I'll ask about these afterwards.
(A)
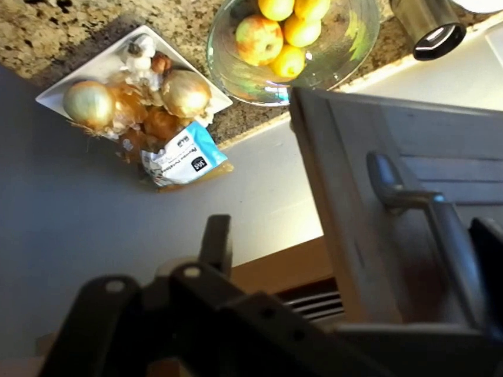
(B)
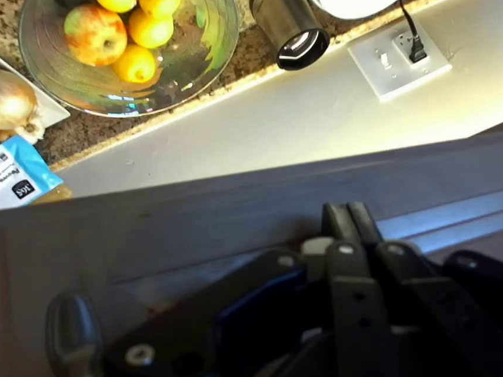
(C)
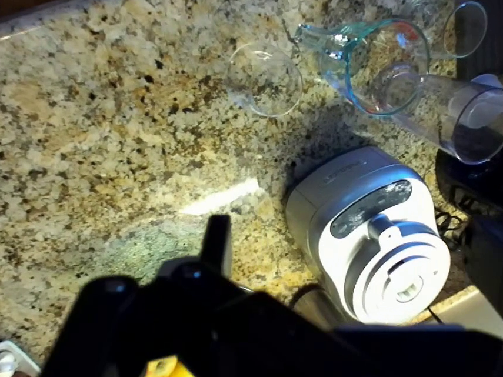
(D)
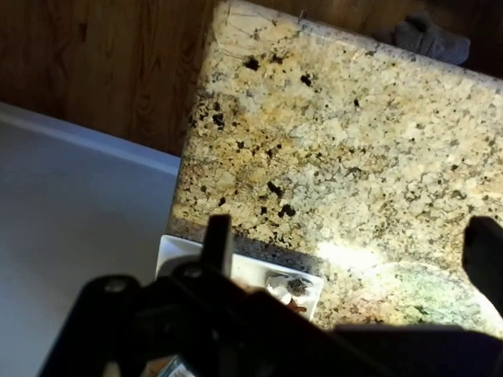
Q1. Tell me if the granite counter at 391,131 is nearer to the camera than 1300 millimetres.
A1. yes

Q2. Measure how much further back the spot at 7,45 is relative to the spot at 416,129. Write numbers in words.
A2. one thousand one hundred eight millimetres

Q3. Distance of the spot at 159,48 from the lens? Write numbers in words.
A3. one thousand five hundred ninety-six millimetres

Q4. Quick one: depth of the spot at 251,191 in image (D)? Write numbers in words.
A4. six hundred eighty-five millimetres

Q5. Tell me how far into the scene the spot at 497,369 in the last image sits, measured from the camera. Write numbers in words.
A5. seventy-two millimetres

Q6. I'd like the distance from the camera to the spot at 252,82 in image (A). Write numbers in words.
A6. eight hundred twenty-four millimetres

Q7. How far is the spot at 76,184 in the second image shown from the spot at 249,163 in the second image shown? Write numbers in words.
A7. three hundred twelve millimetres

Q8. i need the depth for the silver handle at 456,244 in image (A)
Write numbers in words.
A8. one hundred forty-two millimetres

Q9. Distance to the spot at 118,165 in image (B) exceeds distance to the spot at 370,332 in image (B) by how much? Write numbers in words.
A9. six hundred eighty-six millimetres

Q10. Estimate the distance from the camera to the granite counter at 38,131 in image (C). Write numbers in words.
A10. five hundred thirty-four millimetres

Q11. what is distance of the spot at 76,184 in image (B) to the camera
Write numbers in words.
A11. seven hundred seventy-three millimetres

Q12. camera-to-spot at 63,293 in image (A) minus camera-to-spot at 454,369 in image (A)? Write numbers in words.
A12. nine hundred sixty-five millimetres

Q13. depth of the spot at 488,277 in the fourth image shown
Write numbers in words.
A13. one hundred forty-one millimetres

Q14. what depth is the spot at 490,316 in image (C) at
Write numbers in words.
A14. seven hundred fifty-two millimetres

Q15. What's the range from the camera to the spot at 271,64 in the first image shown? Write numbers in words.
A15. eight hundred ten millimetres

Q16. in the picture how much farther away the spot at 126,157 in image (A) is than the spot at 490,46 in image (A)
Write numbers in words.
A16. two hundred four millimetres

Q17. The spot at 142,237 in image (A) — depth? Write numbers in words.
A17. nine hundred ninety-two millimetres

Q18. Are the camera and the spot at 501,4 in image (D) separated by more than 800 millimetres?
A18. yes

